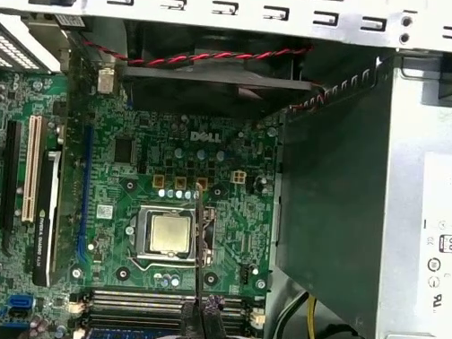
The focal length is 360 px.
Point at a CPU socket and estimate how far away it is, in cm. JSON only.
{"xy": [165, 238], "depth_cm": 29.8}
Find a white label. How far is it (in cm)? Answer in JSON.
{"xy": [442, 257], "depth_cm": 16.8}
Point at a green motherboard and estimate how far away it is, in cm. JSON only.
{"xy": [134, 170], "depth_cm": 30.3}
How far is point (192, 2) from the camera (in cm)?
14.8
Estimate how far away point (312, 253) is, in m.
0.244
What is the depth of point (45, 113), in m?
0.300
